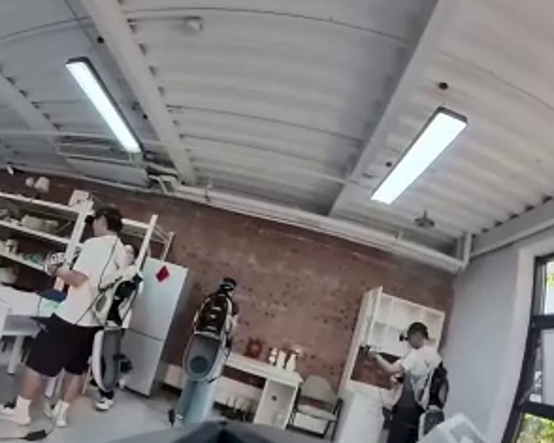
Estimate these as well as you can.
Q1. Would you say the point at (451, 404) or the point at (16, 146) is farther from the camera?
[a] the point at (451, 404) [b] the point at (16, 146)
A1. [b] the point at (16, 146)

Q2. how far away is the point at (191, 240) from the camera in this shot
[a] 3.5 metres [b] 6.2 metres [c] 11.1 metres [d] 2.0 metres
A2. [a] 3.5 metres

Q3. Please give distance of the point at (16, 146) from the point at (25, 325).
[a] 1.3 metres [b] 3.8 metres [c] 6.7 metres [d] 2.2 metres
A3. [b] 3.8 metres

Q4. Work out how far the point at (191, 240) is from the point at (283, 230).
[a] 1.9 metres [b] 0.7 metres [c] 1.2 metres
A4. [c] 1.2 metres

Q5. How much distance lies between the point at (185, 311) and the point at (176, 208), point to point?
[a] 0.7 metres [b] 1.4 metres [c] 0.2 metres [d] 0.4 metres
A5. [b] 1.4 metres

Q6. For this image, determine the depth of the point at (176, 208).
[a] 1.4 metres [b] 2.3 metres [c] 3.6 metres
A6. [c] 3.6 metres

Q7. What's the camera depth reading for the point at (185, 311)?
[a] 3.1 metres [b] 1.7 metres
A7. [a] 3.1 metres

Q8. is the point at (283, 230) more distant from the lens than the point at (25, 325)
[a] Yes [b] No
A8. [a] Yes

